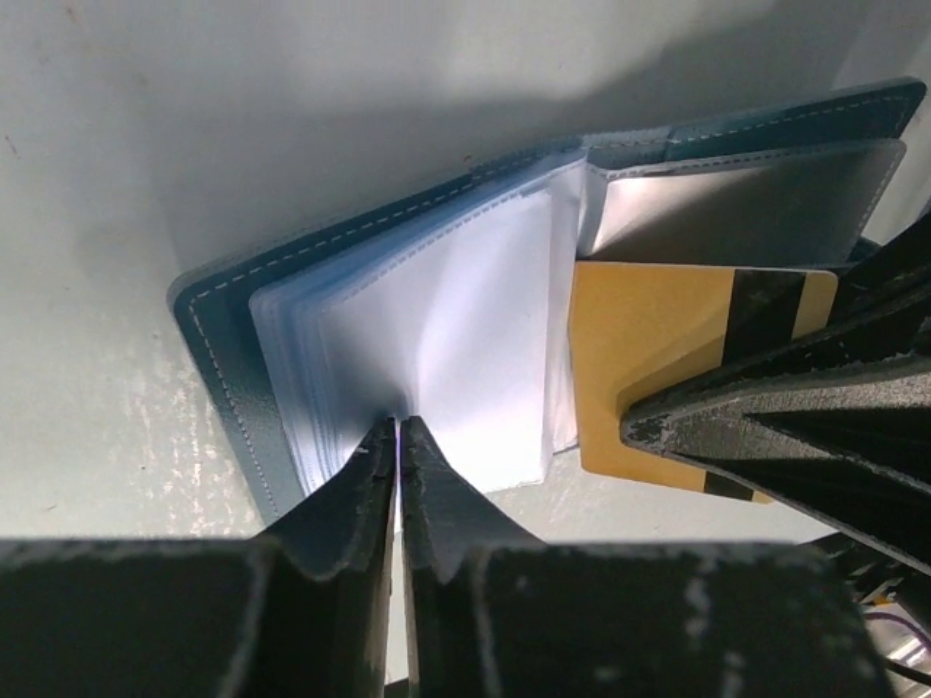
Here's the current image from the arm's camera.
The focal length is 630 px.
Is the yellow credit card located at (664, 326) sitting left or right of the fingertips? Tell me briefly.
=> right
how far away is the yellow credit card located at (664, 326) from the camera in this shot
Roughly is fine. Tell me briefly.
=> Close to 15 cm.
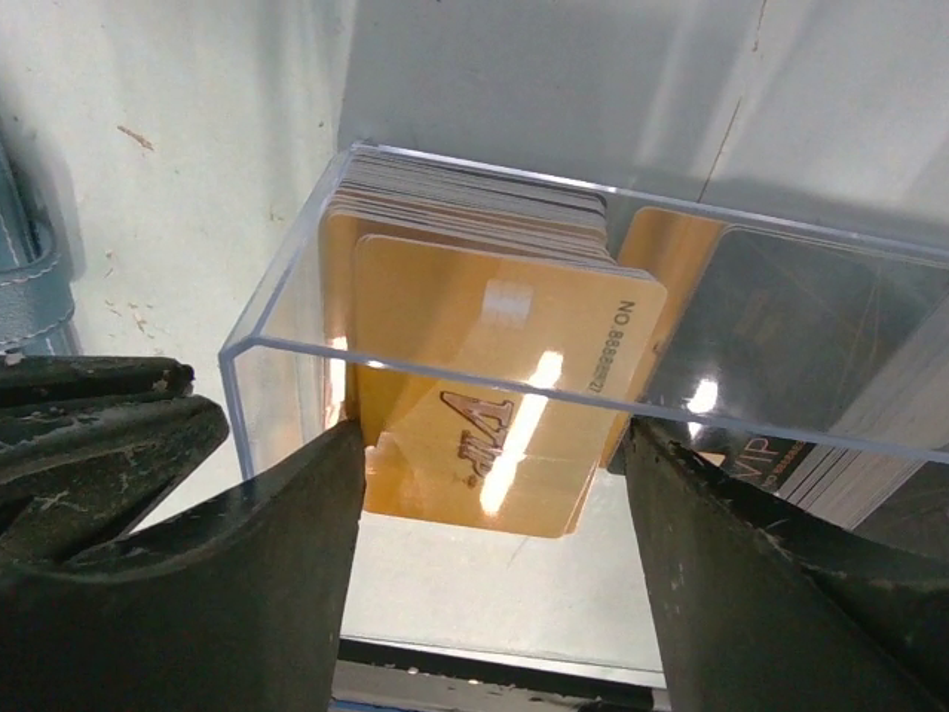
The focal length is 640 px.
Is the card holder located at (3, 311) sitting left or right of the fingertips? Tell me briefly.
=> left
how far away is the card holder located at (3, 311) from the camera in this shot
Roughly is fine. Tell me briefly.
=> Close to 14 cm.
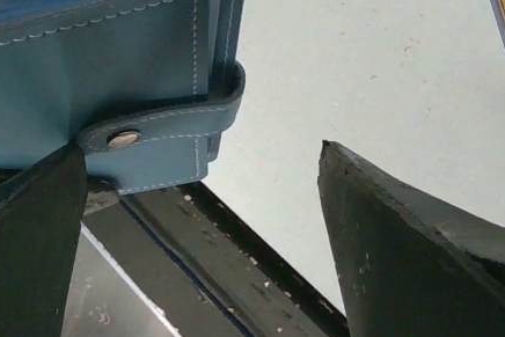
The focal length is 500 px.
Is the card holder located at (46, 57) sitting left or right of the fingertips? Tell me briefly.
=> left
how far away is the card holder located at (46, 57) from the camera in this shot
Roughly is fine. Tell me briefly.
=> Close to 11 cm.
